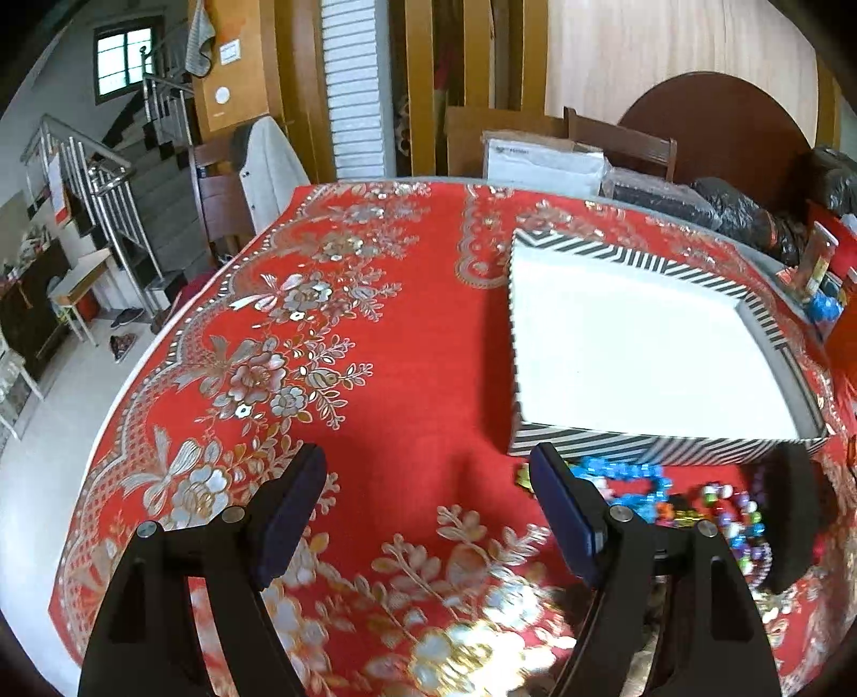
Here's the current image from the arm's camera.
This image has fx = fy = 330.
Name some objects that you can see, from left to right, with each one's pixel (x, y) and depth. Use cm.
wooden chair: [224, 212], 93.1 cm
white jacket: [270, 175], 81.4 cm
wooden chair: [465, 127], 81.0 cm
clear plastic package: [563, 167], 56.0 cm
blue beaded bracelet: [589, 468], 15.5 cm
wooden chair: [613, 139], 68.3 cm
clear plastic package: [682, 202], 51.5 cm

